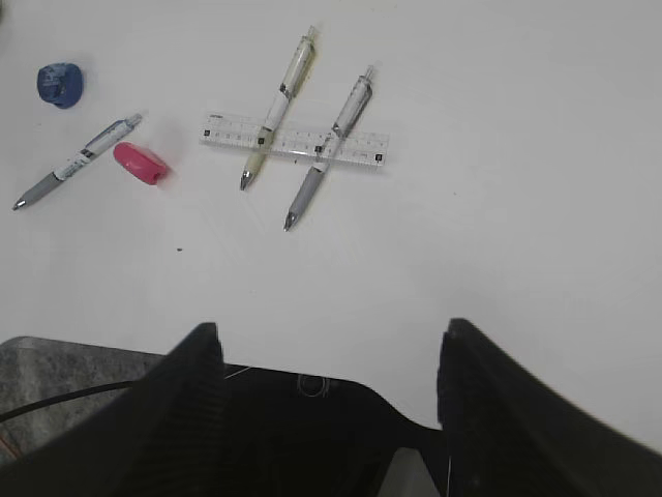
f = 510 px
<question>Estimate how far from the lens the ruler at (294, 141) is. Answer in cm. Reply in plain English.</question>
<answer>The depth of the ruler at (294, 141) is 41.6 cm.</answer>
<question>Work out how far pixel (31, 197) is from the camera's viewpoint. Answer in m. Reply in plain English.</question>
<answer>Measured from the camera, pixel (31, 197) is 0.472 m away.</answer>
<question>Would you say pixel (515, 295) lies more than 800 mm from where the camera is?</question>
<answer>no</answer>
